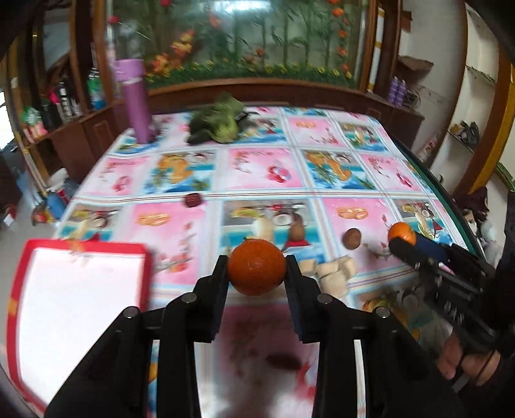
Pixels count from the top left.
Q1. Would turning the camera to the left make the purple bottle at x=394, y=86 drift toward the edge of the frame?
A1. yes

Q2. Starting at the orange at x=256, y=264 and applying the offset to the purple bottle at x=394, y=86 twice, on which side of the purple bottle at x=394, y=86 do you land, left or right?
A2. right

Q3. With image rows numbered from the top starting at zero, is the row number of the purple bottle at x=394, y=86 smaller than that of the orange at x=256, y=264?
A3. yes

Q4. If pixel size alone were used to judge real size, would that method underestimate or overestimate the purple bottle at x=394, y=86 relative to the orange at x=256, y=264?
A4. underestimate

